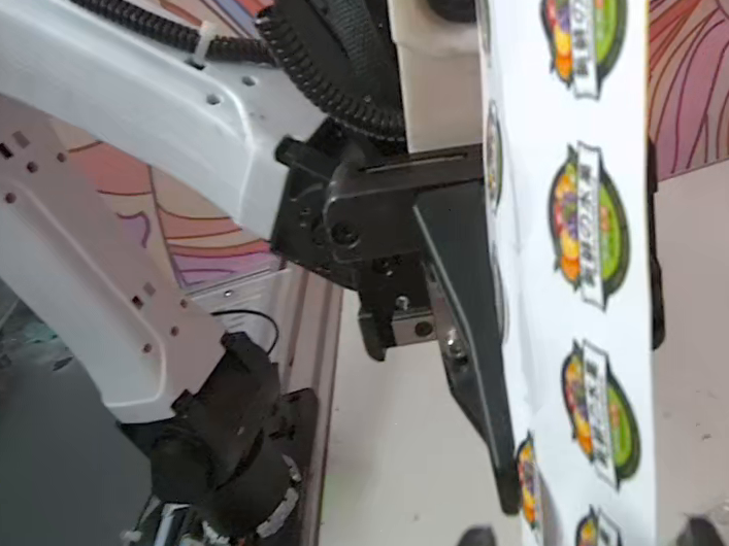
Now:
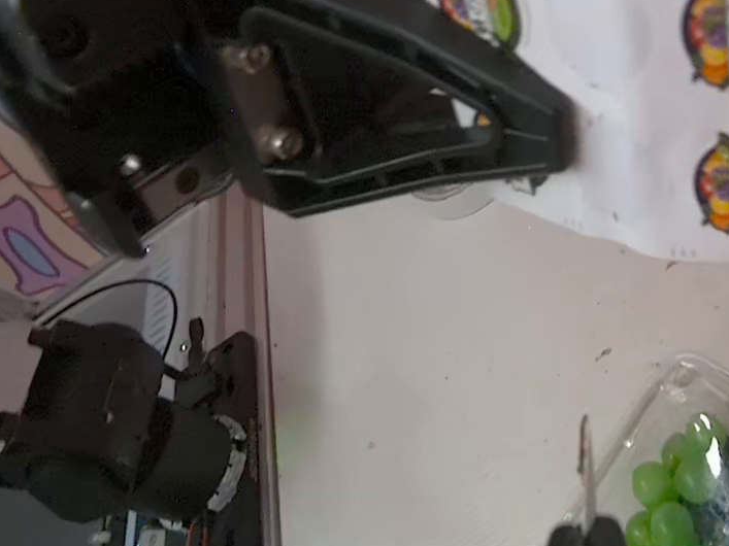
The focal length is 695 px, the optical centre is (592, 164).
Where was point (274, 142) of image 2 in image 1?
moved
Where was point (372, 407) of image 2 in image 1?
[422, 485]
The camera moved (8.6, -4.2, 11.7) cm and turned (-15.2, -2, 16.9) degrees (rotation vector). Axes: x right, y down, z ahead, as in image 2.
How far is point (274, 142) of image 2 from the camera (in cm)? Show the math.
Same point in image 1: it moved, so can't triangulate
Depth by eye ≈ 16.1 cm
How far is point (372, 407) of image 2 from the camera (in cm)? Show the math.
Same point in image 1: (422, 485)
Lens distortion: small, but non-square pixels can throw off triangulation
Depth by eye ≈ 46.3 cm
